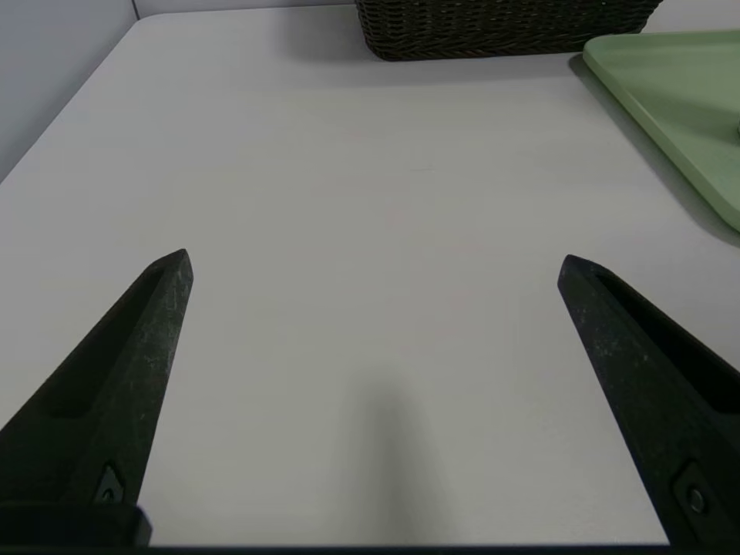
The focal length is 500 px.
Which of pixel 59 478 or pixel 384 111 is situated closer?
pixel 59 478

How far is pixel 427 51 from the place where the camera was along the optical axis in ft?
1.411

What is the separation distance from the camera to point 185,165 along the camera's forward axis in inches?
12.59

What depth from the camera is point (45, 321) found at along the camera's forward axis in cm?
22.4

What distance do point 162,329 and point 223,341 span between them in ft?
0.392

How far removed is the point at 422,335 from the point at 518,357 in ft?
0.133

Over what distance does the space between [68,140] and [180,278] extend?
1.012 ft

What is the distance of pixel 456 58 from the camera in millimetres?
438

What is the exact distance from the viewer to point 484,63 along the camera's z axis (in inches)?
16.91

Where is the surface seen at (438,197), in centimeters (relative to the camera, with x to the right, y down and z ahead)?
(3.9, -4.6, 29.3)

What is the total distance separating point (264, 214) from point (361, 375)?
12.2 centimetres

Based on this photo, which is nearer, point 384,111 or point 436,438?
point 436,438

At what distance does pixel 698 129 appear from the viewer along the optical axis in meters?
0.341

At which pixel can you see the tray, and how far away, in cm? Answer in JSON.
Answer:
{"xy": [706, 116], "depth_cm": 35.5}

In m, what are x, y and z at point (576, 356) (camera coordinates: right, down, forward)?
(0.086, 0.033, 0.213)

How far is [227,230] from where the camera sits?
0.271m

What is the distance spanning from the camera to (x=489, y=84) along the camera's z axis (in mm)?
400

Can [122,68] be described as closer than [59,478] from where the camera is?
No
